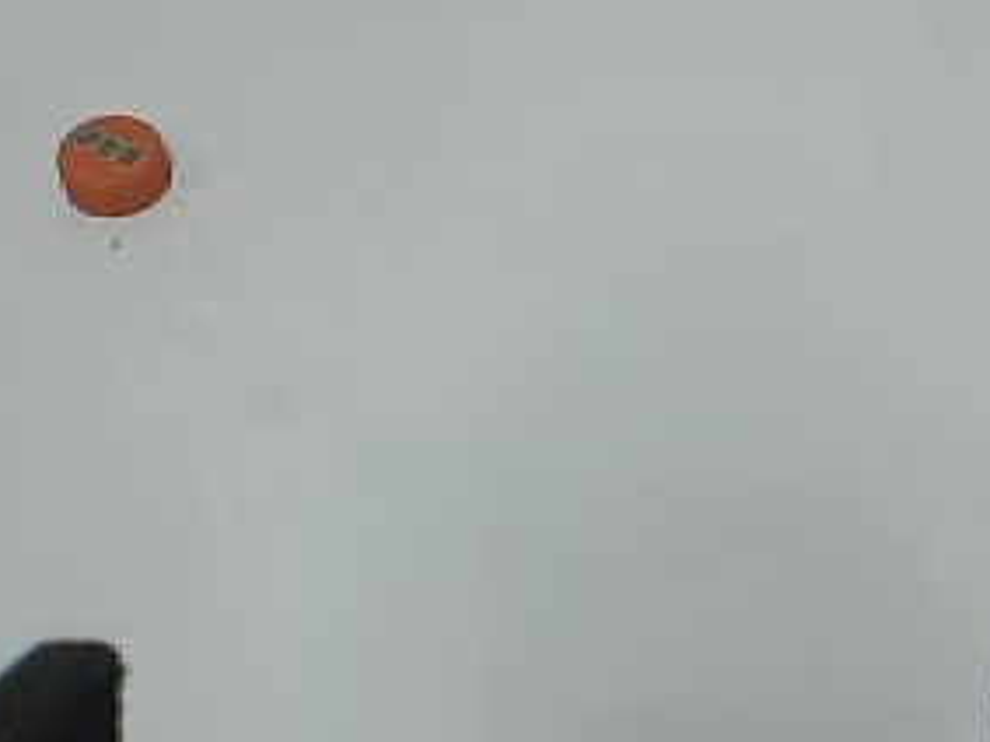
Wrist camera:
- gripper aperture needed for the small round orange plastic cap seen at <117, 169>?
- 3.0 centimetres.
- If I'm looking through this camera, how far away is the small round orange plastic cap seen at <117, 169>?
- 47.1 centimetres.
